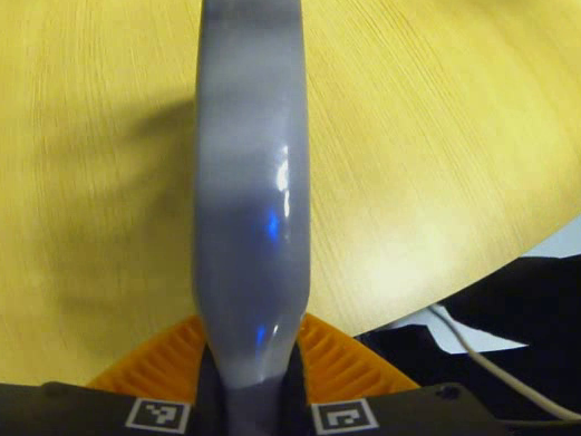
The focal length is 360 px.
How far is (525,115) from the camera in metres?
0.26

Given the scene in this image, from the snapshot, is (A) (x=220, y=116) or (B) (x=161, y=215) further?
(B) (x=161, y=215)

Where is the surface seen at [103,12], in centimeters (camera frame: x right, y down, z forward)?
(-17.6, -21.3, 24.8)

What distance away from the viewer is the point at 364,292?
0.751ft

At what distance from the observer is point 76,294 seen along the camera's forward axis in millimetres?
215

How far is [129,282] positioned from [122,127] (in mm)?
128

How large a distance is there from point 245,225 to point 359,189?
0.15m

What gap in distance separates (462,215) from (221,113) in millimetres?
205

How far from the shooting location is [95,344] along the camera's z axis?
0.694ft

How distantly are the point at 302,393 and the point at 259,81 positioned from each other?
106mm

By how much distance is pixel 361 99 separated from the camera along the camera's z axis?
249 mm

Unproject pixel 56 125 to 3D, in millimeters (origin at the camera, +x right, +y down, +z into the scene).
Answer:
(-186, -76, 231)

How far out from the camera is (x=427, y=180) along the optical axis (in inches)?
9.56

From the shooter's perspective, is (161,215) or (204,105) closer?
(204,105)

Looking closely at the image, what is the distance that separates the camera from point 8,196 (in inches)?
8.67

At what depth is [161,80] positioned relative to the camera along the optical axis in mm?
241
